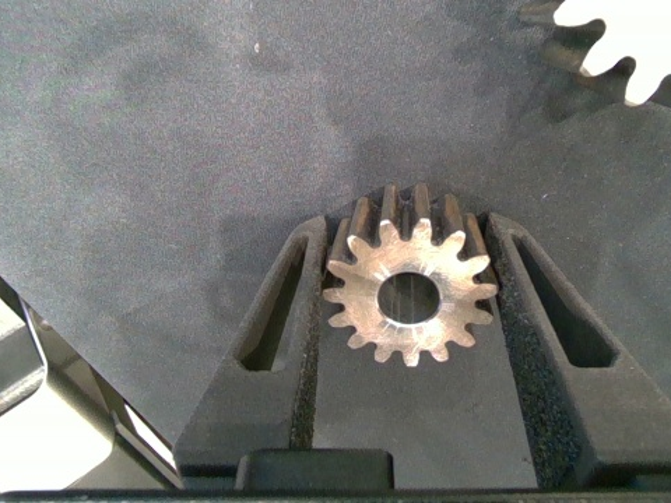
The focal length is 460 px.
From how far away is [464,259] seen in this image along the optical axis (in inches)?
3.90

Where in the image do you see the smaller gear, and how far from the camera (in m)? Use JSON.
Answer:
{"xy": [408, 296], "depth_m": 0.111}

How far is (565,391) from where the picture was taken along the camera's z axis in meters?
0.069

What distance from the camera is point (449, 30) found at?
10.1 centimetres

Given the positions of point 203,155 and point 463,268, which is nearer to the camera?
point 463,268

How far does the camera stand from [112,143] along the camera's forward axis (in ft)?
0.413

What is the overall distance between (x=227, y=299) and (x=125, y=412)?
0.156 m

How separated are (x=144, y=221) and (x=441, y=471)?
0.450 ft

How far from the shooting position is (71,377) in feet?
0.812

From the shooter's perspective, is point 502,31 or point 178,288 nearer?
point 502,31

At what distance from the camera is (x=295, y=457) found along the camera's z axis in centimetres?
5.9

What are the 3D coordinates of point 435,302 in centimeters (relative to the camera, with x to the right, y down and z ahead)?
(2.4, 1.2, 10.7)

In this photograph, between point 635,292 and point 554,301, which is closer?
point 554,301

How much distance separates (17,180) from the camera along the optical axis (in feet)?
0.444

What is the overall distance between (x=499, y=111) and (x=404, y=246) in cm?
4.2

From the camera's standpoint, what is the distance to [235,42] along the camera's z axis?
0.359ft

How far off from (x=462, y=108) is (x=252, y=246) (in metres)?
0.069

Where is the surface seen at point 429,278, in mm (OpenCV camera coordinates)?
(21, 6, 101)
